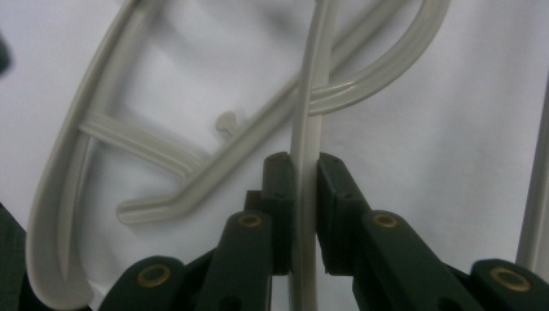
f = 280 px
1. Less than 0.089 m from the camera: is that where pixel (482, 172) is? Format: JSON
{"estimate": false}
2. 0.06 m — is pixel (156, 52) closer than that to the camera? Format: JSON
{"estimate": false}
3. Pixel (482, 172) to pixel (101, 217), how far (m)? Format: JSON
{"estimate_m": 0.178}
4. what is distance of pixel (478, 230) to the camera
Answer in m. Format: JSON
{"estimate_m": 0.131}
5. Work out how far pixel (101, 217) is from the camera's viewpoint. Answer in m. Format: JSON
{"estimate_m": 0.126}
6. Tell me the distance from the viewpoint to pixel (185, 43). Answer in m. Format: JSON
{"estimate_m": 0.133}
